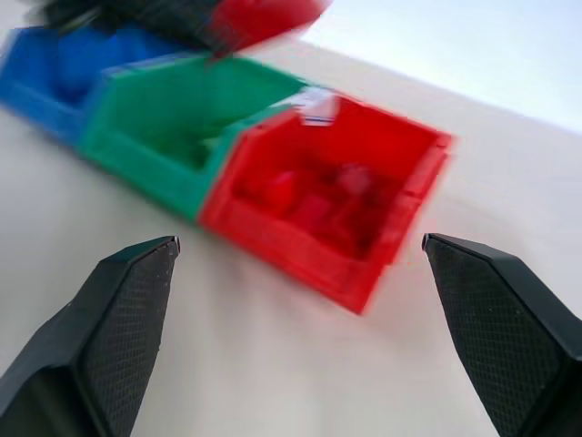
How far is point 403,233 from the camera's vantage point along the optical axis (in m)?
0.20

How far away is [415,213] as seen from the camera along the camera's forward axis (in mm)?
203

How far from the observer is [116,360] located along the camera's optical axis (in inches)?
2.56

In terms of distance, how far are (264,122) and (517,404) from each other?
0.21 metres

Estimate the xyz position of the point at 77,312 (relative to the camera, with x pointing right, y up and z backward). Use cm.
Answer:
(-3.6, -1.6, -6.2)

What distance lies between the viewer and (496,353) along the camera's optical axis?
2.76 inches

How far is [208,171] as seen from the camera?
0.757 ft

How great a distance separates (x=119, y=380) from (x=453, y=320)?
0.07 m

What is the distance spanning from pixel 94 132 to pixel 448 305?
0.26 meters

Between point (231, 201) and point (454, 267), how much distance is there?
160mm

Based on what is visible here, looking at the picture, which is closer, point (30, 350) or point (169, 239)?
point (30, 350)

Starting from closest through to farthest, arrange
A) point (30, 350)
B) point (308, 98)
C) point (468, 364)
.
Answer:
point (30, 350) → point (468, 364) → point (308, 98)

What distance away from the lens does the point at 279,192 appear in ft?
0.81

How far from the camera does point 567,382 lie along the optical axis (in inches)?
2.20

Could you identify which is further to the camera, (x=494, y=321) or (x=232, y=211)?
(x=232, y=211)

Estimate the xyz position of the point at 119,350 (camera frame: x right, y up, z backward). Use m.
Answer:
(-0.031, -0.025, -0.066)

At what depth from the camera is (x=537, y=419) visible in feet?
0.20
